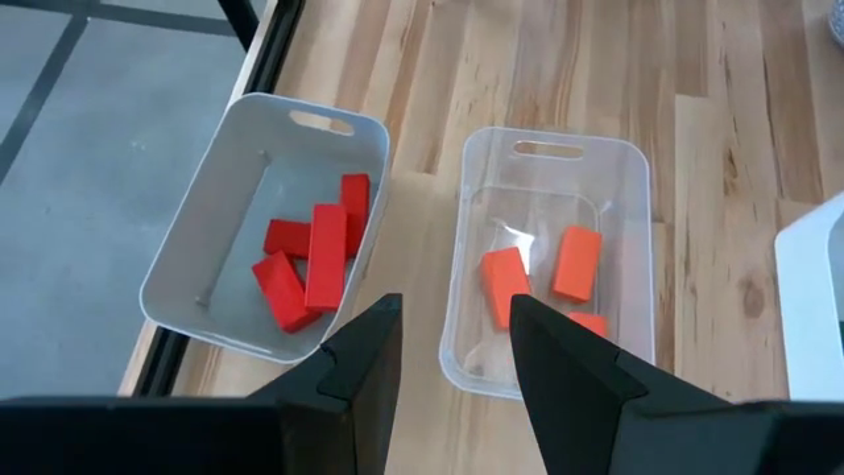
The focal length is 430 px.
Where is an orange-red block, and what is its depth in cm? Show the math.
Position in the image: (503, 268)
Opposite edges: (486, 294), (528, 279)
Size in the image = √((528 - 486)² + (294 - 279)²) = 45 px
True size ≈ 3.5 cm
Depth = focal length · true size / size in the image = 430 · 3.5 / 45 = 33.4 cm
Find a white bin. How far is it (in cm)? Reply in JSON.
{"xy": [277, 162], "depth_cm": 40.9}
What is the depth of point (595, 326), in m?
0.326
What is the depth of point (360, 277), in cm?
36.4
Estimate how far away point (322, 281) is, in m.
0.338
